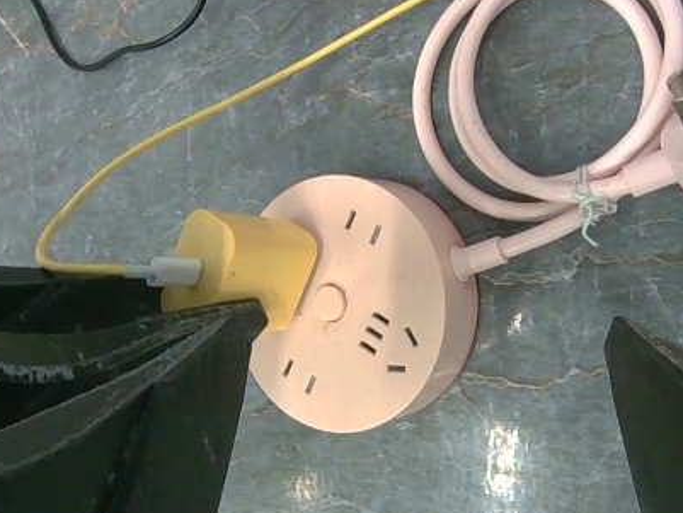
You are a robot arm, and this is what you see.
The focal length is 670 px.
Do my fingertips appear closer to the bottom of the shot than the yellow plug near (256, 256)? yes
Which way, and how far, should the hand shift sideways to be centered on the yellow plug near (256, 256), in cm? left: 6.0 cm
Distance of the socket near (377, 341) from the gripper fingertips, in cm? about 10.2 cm
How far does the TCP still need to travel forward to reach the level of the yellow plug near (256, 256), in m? about 0.065 m
